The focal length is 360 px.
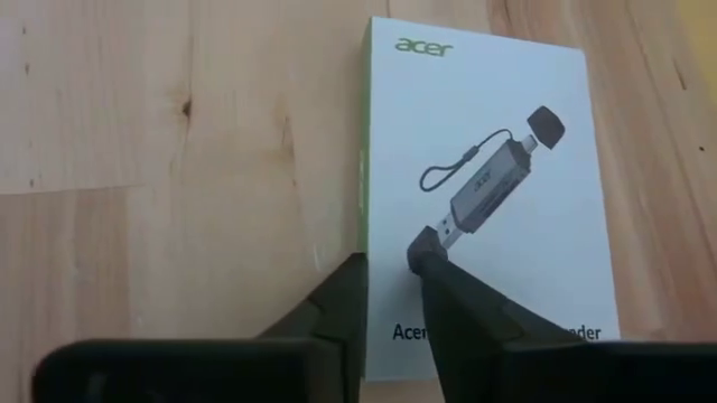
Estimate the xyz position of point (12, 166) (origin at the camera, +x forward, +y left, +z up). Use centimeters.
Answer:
(9.2, 8.9, 0.9)

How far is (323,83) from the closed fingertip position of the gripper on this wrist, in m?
0.060

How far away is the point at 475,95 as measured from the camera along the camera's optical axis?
0.348ft

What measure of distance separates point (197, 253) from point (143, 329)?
2.3cm

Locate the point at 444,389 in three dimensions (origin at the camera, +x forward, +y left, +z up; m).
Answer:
(0.085, -0.020, -0.044)

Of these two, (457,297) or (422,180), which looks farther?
(422,180)

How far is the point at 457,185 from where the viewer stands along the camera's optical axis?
10.0 cm

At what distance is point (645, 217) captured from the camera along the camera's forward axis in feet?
0.425

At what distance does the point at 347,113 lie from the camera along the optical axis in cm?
11.3

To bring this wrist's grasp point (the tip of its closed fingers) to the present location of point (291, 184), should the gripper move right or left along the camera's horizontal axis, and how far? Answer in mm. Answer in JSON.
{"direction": "left", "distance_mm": 30}

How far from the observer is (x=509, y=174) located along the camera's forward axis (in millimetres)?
103

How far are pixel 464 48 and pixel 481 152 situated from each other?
0.033 meters

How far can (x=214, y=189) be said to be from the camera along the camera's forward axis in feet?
0.332

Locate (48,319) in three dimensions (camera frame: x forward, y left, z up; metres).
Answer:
(0.088, 0.076, -0.029)

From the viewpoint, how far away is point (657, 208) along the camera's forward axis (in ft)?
0.431

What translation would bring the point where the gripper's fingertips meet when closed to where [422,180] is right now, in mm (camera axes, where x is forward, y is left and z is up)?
(-11, -7, 24)

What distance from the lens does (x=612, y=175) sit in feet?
0.426

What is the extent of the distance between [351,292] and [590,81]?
0.409 ft

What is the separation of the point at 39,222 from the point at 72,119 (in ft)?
0.093

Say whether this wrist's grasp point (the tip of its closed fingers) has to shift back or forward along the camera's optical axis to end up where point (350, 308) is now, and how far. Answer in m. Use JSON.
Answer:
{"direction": "back", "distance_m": 0.039}

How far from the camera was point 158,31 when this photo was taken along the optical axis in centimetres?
10.6

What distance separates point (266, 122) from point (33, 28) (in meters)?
0.067

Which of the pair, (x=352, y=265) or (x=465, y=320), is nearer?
(x=465, y=320)
